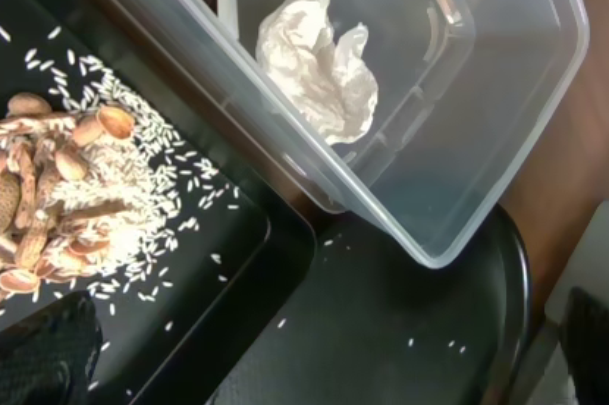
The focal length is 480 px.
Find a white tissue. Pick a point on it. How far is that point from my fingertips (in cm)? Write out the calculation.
Where the fingertips would meet: at (329, 315), depth ≈ 9.5 cm
White tissue: at (314, 55), depth ≈ 25.2 cm
Forward = object depth − fingertip depth = 25.2 − 9.5 = 15.7 cm
Right of the fingertips ≈ -0.9 cm
Down from the fingertips ≈ -8.2 cm
Distance = √(forward² + right² + down²) = √(15.7² + (-0.9)² + (-8.2)²) = 17.7 cm
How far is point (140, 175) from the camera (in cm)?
25.0
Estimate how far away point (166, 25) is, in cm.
23.4
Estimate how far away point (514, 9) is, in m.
0.32
